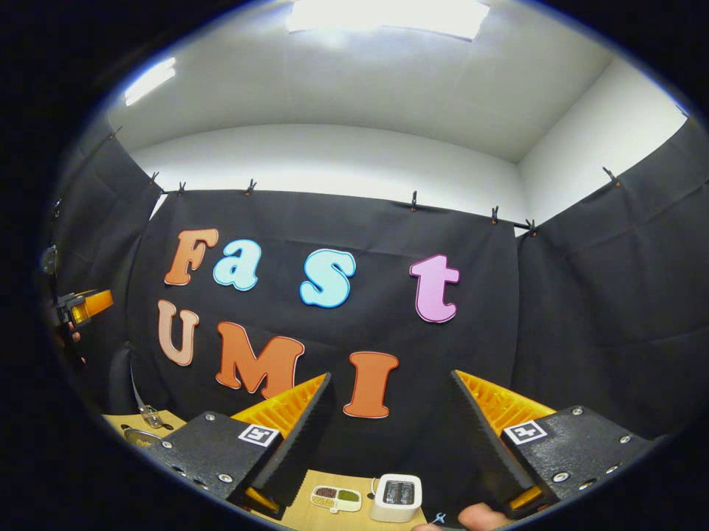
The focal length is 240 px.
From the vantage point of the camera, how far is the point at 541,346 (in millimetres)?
550

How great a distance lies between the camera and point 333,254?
812 millimetres

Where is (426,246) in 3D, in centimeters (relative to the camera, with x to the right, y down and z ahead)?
(24.5, -7.7, 80.7)

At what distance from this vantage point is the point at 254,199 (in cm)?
100.3

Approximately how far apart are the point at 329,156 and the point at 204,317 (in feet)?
5.34

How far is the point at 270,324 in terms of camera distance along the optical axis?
2.443ft

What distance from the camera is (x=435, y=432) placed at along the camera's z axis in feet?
1.80

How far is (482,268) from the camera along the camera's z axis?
764mm

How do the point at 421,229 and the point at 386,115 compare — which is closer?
the point at 421,229

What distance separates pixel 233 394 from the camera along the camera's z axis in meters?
0.67

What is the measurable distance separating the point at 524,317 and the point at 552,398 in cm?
35.0

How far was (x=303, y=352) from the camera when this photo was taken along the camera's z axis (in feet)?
2.30

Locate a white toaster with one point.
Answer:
(397,498)

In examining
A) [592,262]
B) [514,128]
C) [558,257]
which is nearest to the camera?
[592,262]

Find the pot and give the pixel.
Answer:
(138,435)

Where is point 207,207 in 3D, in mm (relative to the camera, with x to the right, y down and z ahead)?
(-737, -343, 1027)

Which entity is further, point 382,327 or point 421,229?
point 421,229

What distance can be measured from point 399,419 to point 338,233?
0.73 m

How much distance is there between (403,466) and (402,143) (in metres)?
2.42
